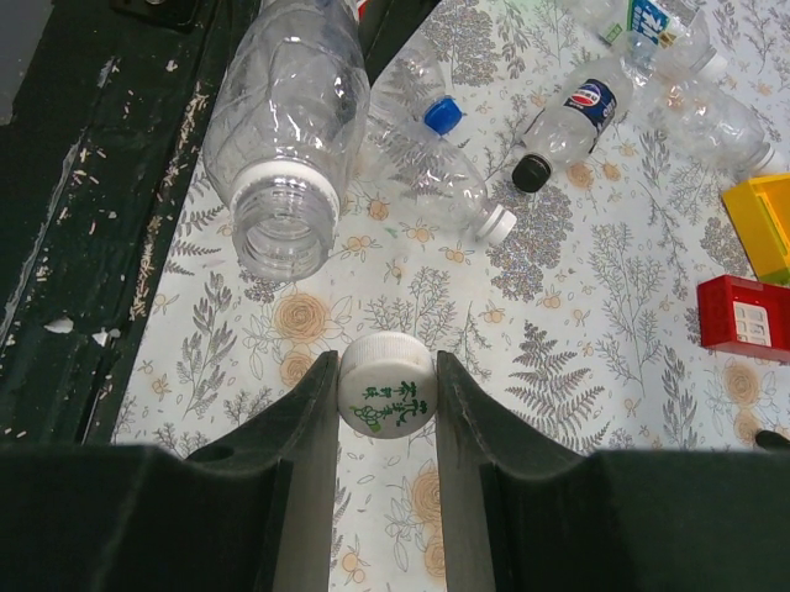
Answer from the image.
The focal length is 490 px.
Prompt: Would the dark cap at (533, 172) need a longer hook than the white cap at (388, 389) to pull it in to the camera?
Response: yes

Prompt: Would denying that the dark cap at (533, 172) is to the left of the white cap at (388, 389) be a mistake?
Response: no

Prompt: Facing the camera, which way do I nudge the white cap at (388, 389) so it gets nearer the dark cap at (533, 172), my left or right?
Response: left

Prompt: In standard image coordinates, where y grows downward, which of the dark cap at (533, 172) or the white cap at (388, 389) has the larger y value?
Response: the white cap

